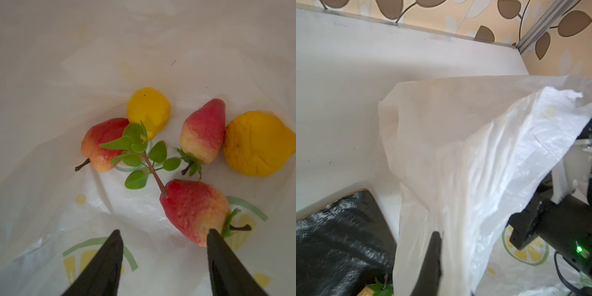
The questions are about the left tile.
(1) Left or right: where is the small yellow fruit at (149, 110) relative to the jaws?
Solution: left
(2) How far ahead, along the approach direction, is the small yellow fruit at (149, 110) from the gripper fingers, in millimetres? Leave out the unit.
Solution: 141
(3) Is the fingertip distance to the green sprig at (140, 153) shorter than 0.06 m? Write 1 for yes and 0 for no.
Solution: 0
